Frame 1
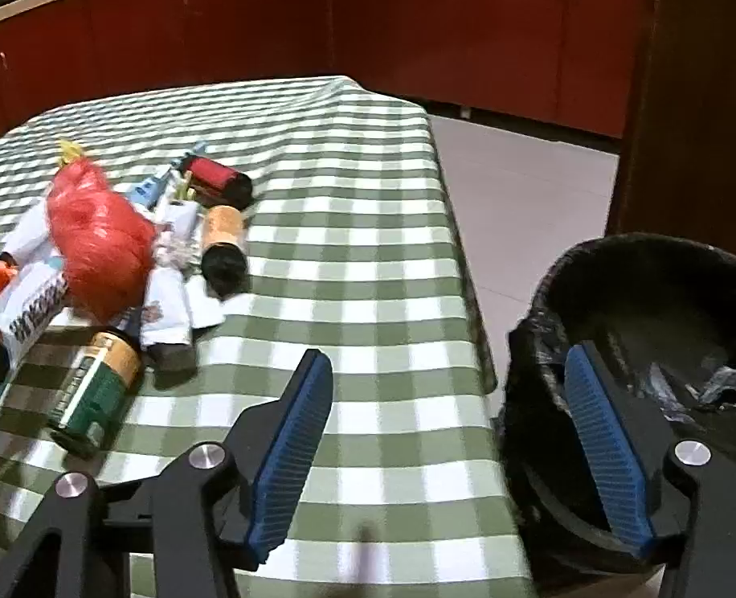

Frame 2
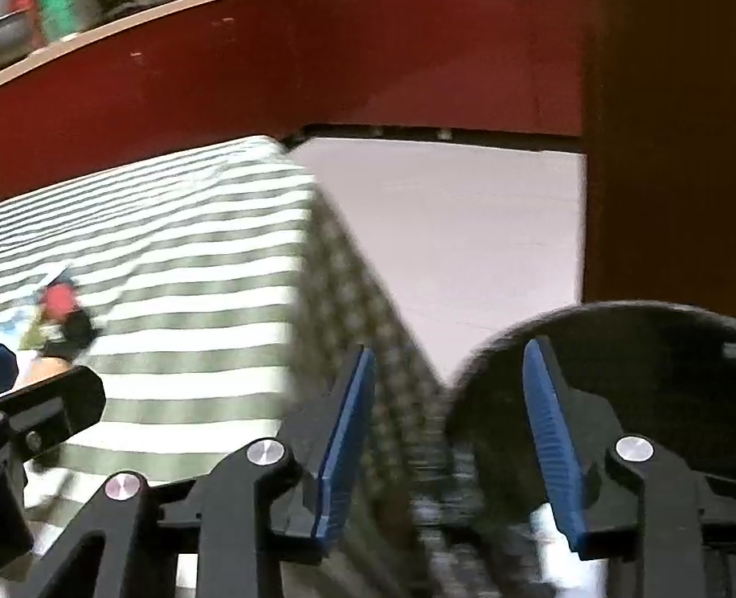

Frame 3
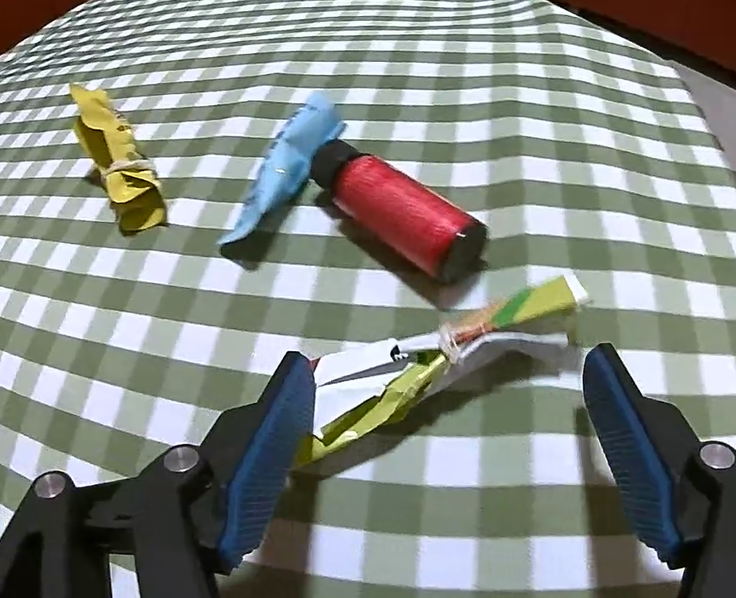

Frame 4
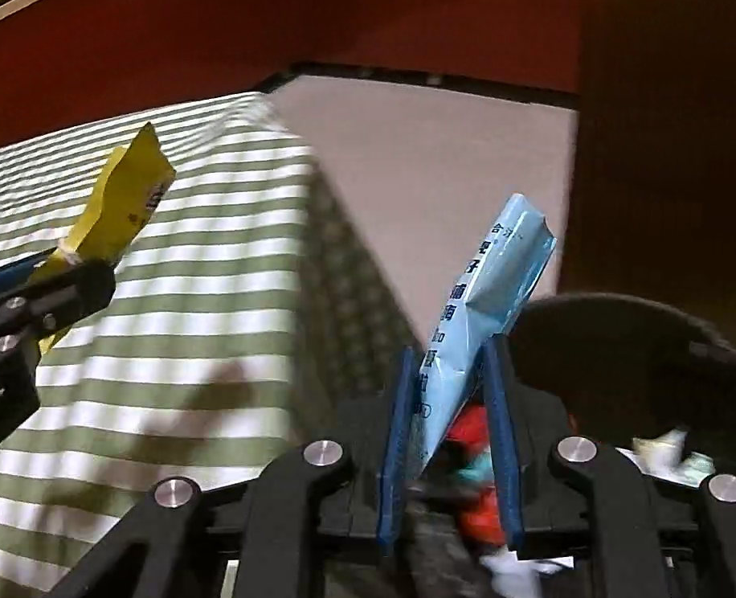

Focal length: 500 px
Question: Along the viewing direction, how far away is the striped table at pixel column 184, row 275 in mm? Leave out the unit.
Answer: 269

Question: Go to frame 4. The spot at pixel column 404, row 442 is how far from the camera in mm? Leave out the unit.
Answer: 93

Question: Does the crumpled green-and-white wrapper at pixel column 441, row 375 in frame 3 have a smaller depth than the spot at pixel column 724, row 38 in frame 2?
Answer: yes

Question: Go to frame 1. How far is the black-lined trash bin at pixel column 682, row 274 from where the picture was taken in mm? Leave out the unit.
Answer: 332

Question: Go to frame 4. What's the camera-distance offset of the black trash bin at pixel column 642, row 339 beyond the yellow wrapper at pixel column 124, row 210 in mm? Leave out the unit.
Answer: 108

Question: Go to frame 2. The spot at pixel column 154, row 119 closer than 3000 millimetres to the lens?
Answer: yes

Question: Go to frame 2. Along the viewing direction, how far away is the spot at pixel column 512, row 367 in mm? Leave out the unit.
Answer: 276

